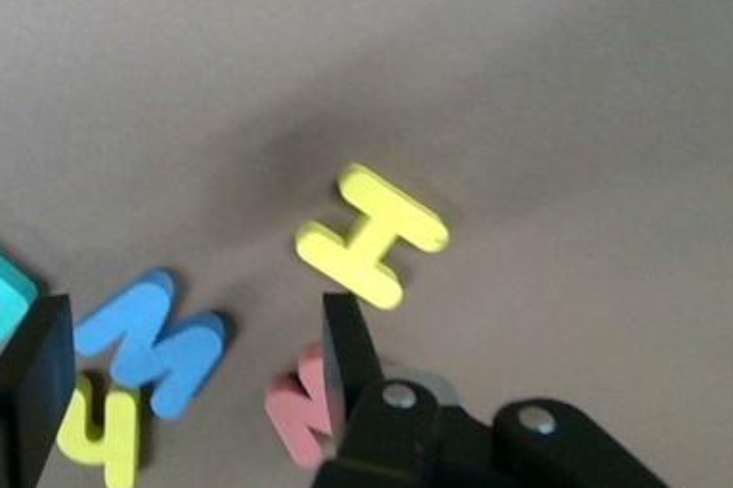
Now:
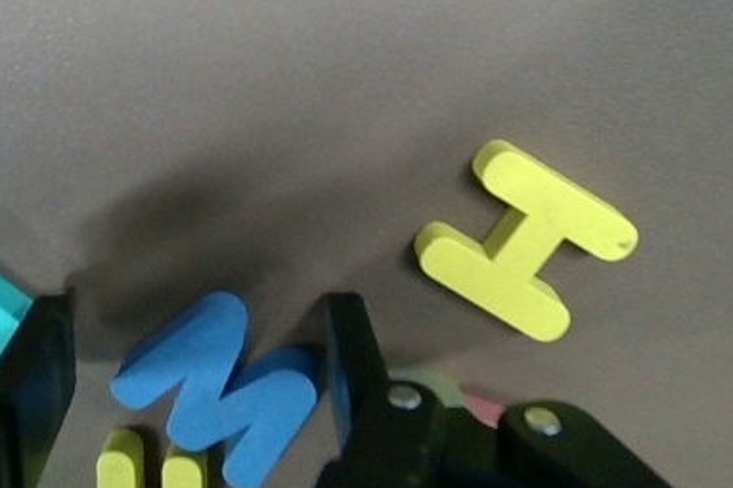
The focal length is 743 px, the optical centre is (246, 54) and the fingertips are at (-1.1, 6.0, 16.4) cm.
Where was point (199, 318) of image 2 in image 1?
[138, 286]
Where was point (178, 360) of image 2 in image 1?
[121, 318]
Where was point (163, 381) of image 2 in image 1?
[109, 334]
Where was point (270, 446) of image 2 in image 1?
[187, 385]
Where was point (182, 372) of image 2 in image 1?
[124, 327]
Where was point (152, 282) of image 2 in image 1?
[108, 257]
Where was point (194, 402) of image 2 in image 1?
[131, 351]
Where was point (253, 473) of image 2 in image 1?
[174, 406]
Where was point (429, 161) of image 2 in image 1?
[308, 175]
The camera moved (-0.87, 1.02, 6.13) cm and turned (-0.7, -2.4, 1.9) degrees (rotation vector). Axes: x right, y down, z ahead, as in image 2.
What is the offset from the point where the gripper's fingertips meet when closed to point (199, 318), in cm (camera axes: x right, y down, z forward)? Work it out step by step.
Same point in image 1: (138, 286)
Lens distortion: small
Corrected for the turn = (138, 286) rotated by (0.7, 2.4, -1.9) degrees = (177, 278)
Disparity in y = 278 - 318 = -40 px
Pixels from centre = 278 - 54 = 224 px
Depth = (focal length * move down - pixels from centre * move ahead) / disparity = (743 * 1.02 - 224 * 6.13) / (-40) = (757.86 - 1373.12) / (-40) = -615.26 / (-40) = 15.4 cm
Right of the camera = (x - centre x) * depth / focal length = (199 - 246) * 15.4 / 743 = -1.0 cm
Down from the camera = (y - centre y) * depth / focal length = (318 - 54) * 15.4 / 743 = 5.5 cm
Offset = (right, down, depth) - fingertips = (-1.0, 5.5, 15.4) - (-1.1, 6.0, 16.4) = (0.1, -0.5, -1.0) cm
Between the fingers? yes
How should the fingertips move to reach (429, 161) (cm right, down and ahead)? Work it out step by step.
Same point in image 1: (308, 175)
Lens distortion: small
Corrected for the turn = (308, 175) rotated by (0.7, 2.4, -1.9) degrees = (343, 164)
Disparity in x = 343 - 429 = -86 px
Pixels from centre = 343 - 246 = 97 px
Depth = (focal length * move right - pixels from centre * move ahead) / disparity = (743 * (-0.87) - 97 * 6.13) / (-86) = (-646.41 - 594.61) / (-86) = -1241.02 / (-86) = 14.4 cm
Right of the camera = (x - centre x) * depth / focal length = (429 - 246) * 14.4 / 743 = 3.5 cm
Down from the camera = (y - centre y) * depth / focal length = (161 - 54) * 14.4 / 743 = 2.1 cm
Offset = (right, down, depth) - fingertips = (3.5, 2.1, 14.4) - (-1.1, 6.0, 16.4) = (4.6, -3.9, -2.0) cm
Between the fingers? no
